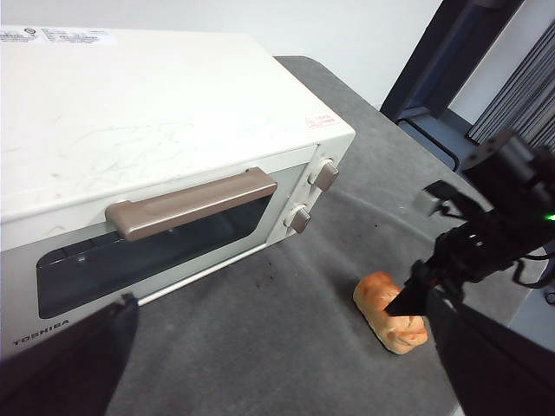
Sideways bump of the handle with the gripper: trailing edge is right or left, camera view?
Right
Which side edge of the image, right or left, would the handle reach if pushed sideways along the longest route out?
Right
